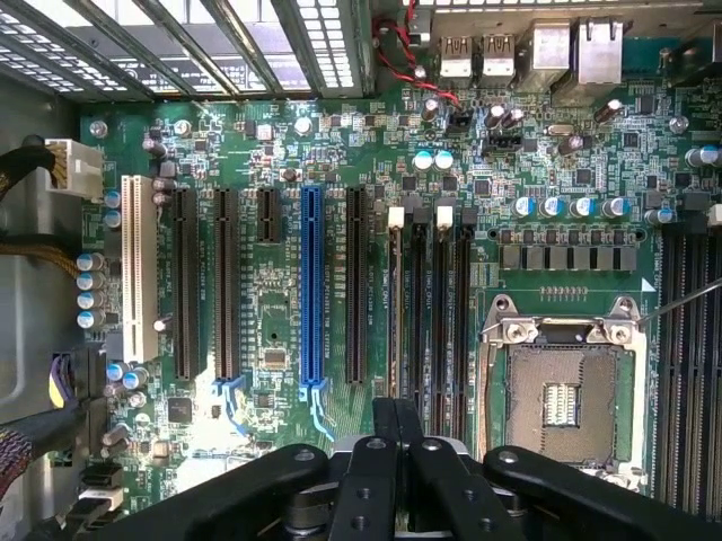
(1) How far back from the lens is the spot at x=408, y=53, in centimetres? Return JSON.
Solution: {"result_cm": 19}
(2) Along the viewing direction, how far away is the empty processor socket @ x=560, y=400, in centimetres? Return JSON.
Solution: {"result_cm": 20}
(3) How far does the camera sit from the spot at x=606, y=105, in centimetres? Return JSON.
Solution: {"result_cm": 19}
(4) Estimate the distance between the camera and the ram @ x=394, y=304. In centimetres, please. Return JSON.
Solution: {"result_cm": 21}
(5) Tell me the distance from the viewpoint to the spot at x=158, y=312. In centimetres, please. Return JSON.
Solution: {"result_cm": 21}
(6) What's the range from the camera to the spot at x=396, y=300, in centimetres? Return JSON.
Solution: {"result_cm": 21}
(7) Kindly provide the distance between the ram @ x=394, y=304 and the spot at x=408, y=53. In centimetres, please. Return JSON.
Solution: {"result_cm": 11}
